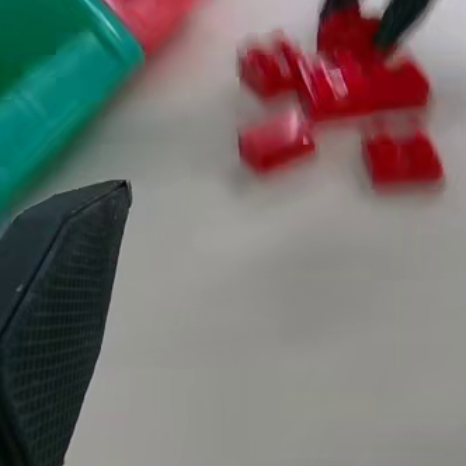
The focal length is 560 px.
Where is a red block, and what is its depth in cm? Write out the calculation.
Location: (282, 139)
Opposite edges: (242, 156), (310, 127)
Span in pixels = sqrt((310 - 242)^2 + (156 - 127)^2) = 74 px
True span: about 3.6 cm
Distance from the camera = focal length * true span / span in pixels = 560 * 3.6 / 74 = 27.2 cm
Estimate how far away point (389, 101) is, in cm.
29.2
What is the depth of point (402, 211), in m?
0.257
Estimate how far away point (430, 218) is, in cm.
25.4
